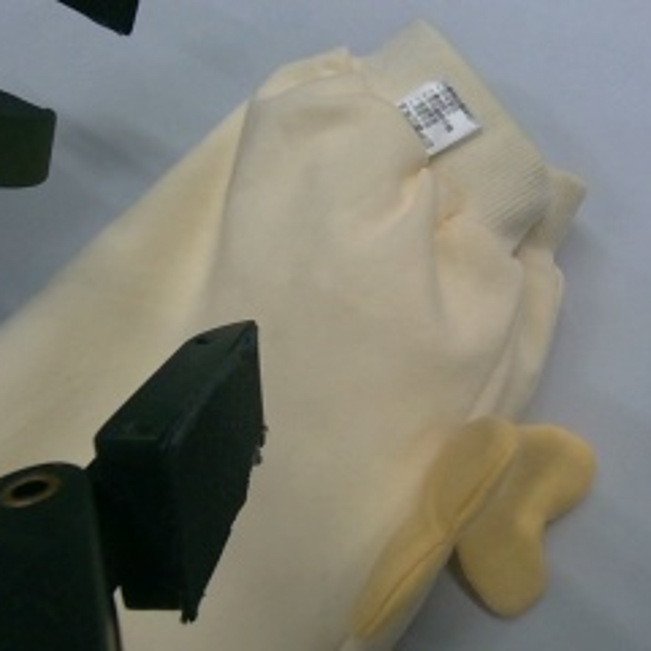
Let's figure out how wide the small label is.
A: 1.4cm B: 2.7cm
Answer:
A
